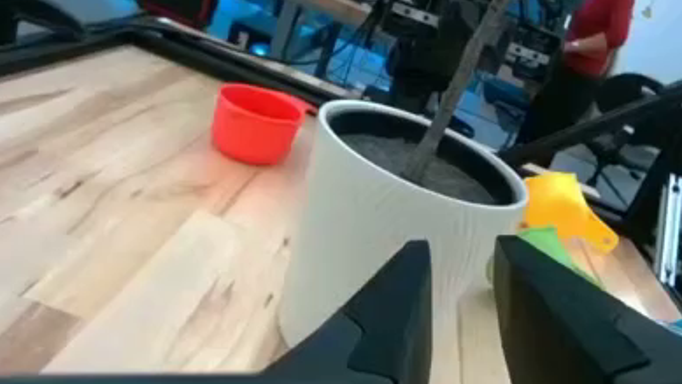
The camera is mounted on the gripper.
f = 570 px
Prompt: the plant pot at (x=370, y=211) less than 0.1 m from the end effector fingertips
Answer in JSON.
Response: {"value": false}

